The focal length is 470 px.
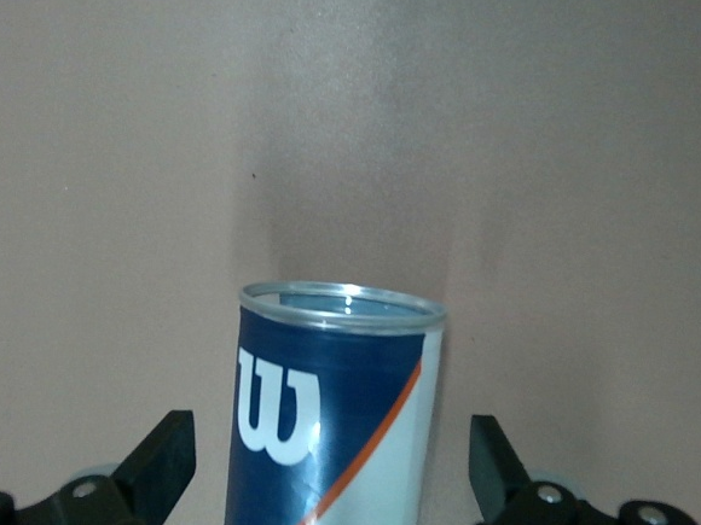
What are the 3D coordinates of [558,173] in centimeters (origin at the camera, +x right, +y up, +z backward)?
(9.0, 3.9, -20.0)

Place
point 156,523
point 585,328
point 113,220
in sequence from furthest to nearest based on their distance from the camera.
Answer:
point 113,220, point 585,328, point 156,523

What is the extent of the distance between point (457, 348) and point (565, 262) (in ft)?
0.20

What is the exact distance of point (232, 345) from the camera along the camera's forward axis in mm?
221

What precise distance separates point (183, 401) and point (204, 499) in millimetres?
49

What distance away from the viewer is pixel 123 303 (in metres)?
0.23

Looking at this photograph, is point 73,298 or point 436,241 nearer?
point 436,241

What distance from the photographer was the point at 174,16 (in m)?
0.21

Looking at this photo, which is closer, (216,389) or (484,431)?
(484,431)

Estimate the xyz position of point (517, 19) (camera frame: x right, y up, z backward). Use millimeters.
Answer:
(72, 104, -197)

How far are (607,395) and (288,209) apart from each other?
0.542 feet

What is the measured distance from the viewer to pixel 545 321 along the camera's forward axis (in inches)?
8.06

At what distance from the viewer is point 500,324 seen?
20.7 cm

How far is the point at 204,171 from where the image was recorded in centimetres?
21.7

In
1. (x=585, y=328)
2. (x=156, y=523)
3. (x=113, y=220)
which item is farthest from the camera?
(x=113, y=220)

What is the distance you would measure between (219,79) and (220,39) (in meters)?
0.02

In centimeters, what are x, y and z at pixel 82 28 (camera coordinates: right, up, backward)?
(-12.4, 10.8, -21.8)

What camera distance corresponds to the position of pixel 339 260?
0.21 meters

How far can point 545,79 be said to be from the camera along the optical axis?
0.649ft

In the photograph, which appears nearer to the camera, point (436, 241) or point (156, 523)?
point (156, 523)

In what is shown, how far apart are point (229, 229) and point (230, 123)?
0.05 meters

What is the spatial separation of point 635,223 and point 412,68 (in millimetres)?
118

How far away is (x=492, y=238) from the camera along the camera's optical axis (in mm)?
205
